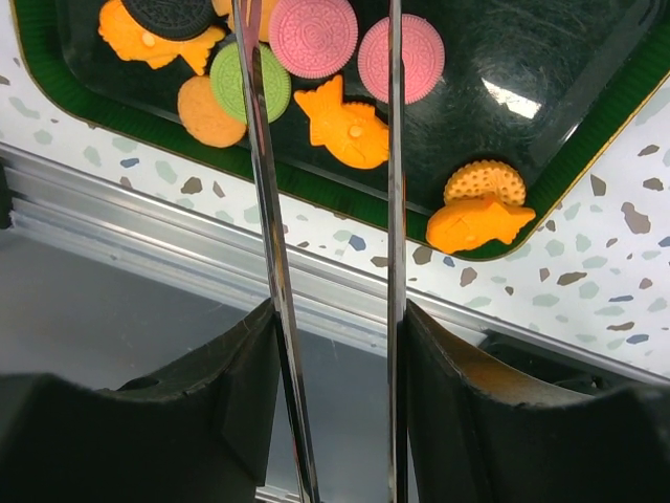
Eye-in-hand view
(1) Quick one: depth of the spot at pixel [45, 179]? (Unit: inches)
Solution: Roughly 12.3 in.
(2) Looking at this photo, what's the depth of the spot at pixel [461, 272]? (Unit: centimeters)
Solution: Roughly 31.7 cm.
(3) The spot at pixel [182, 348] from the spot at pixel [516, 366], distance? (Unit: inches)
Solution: Somewhere around 12.9 in.
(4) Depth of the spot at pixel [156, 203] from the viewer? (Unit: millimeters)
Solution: I'd say 313 mm.
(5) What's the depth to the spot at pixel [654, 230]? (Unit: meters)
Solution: The camera is 0.268 m from the spot at pixel [654, 230].
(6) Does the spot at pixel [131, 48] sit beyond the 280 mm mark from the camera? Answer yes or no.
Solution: No
